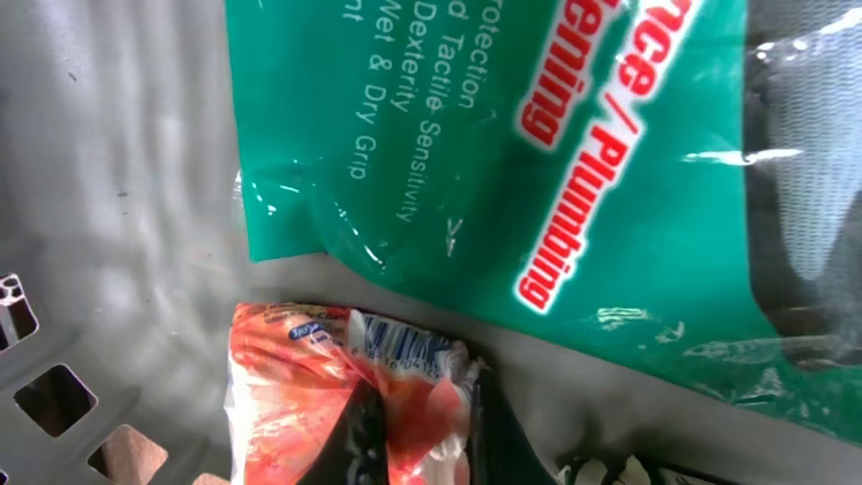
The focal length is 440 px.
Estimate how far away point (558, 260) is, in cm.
6.9
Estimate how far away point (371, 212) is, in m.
0.073
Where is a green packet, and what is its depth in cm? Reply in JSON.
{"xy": [494, 146], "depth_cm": 6.4}
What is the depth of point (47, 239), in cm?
10.1
